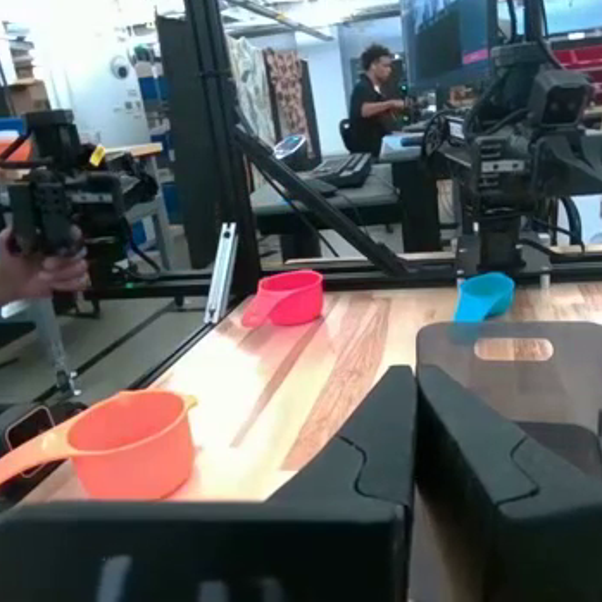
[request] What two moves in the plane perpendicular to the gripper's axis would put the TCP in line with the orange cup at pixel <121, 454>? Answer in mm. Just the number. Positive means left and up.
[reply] 167, -168
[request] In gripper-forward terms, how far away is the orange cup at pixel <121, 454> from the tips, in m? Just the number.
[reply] 0.207
